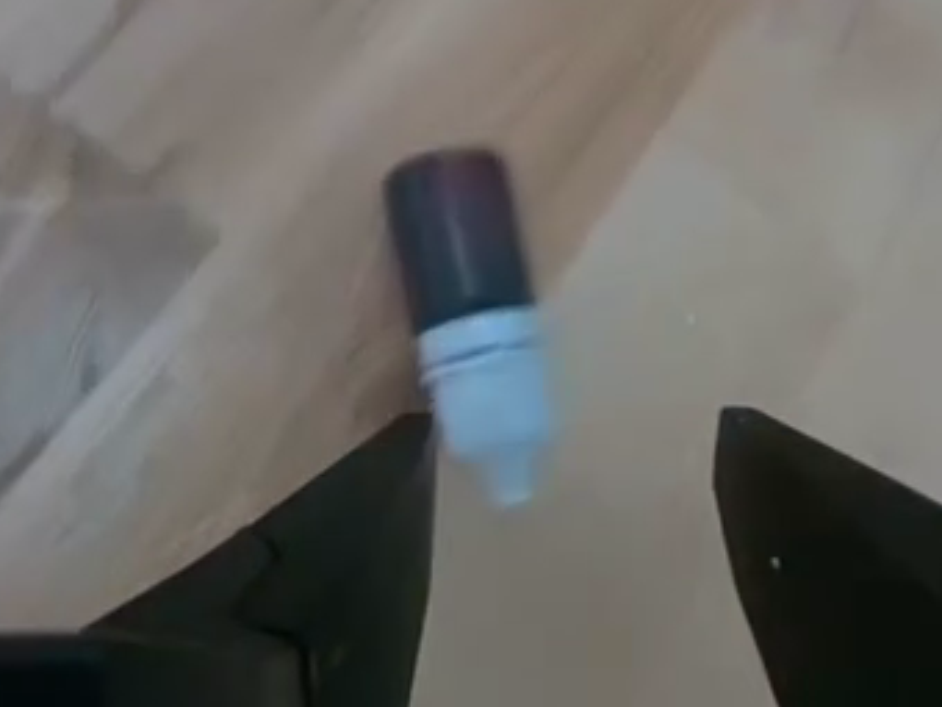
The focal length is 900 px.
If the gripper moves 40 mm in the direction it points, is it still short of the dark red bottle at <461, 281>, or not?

No

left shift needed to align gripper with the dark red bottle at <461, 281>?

Yes

